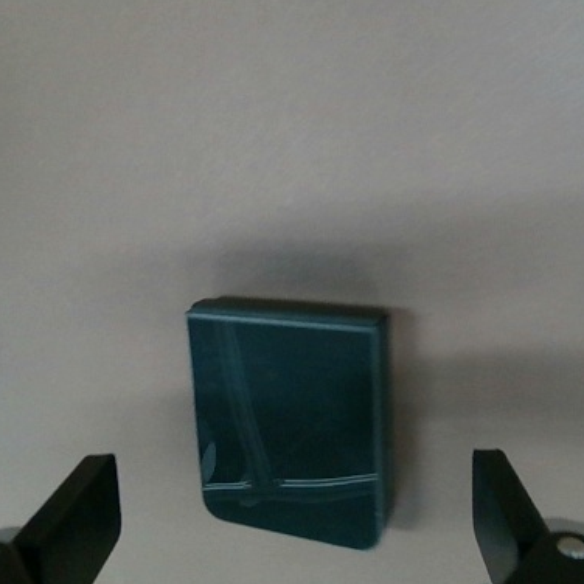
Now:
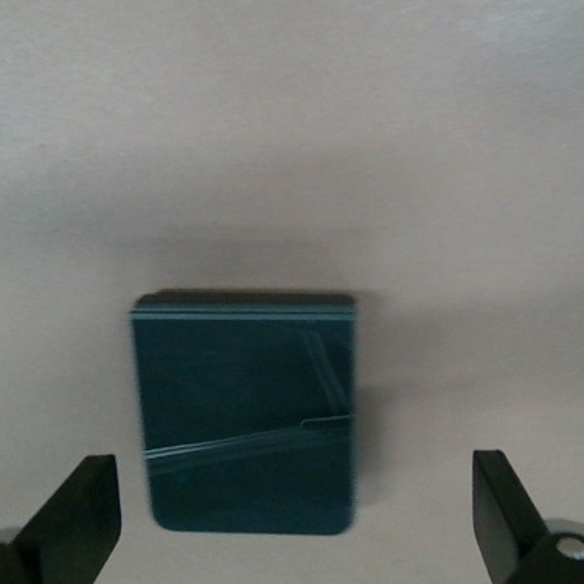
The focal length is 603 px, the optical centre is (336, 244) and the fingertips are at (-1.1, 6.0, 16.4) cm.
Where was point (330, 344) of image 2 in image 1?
[356, 353]
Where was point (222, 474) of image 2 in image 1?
[262, 472]
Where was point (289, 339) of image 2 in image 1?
[324, 346]
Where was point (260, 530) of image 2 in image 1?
[295, 532]
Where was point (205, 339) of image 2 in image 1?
[246, 341]
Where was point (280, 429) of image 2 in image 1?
[314, 432]
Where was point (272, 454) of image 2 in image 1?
[306, 456]
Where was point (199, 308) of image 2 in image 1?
[242, 312]
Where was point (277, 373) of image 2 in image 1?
[310, 377]
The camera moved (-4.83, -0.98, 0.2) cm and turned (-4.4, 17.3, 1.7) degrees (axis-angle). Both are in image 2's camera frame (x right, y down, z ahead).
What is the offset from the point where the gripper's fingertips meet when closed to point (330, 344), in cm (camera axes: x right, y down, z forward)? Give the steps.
Match in image 1: (356, 353)
Lens distortion: small
Without the rotation = (356, 353) rotated by (4.4, -17.3, -1.7) degrees = (173, 311)
Shift in x = 173 − 330 = -157 px
Pixels from centre = 173 − 336 = -163 px
Depth = (focal length × move right − pixels from centre × move ahead) ÷ shift = (603 × (-4.83) − (-163) × 0.2) ÷ (-157) = (-2912.49 − (-32.6)) ÷ (-157) = -2879.89 ÷ (-157) = 18.3 cm
Right of the camera = (x − centre x) × depth ÷ focal length = (330 − 336) × 18.3 ÷ 603 = -0.2 cm
Down from the camera = (y − centre y) × depth ÷ focal length = (344 − 244) × 18.3 ÷ 603 = 3.0 cm
Offset = (right, down, depth) − fingertips = (-0.2, 3.0, 18.3) − (-1.1, 6.0, 16.4) = (0.9, -3.0, 1.9) cm
Is that point where the fingertips would close? no
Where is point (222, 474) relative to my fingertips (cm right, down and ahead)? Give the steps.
Match in image 1: (262, 472)
Lens distortion: small
Without the rotation = (262, 472) rotated by (4.4, -17.3, -1.7) degrees = (75, 442)
Shift in x = 75 − 222 = -147 px
Pixels from centre = 75 − 336 = -261 px
Depth = (focal length × move right − pixels from centre × move ahead) ÷ shift = (603 × (-4.83) − (-261) × 0.2) ÷ (-147) = (-2912.49 − (-52.2)) ÷ (-147) = -2860.29 ÷ (-147) = 19.5 cm
Right of the camera = (x − centre x) × depth ÷ focal length = (222 − 336) × 19.5 ÷ 603 = -3.7 cm
Down from the camera = (y − centre y) × depth ÷ focal length = (474 − 244) × 19.5 ÷ 603 = 7.4 cm
Offset = (right, down, depth) − fingertips = (-3.7, 7.4, 19.5) − (-1.1, 6.0, 16.4) = (-2.6, 1.4, 3.1) cm
Is that point where the fingertips would close? no
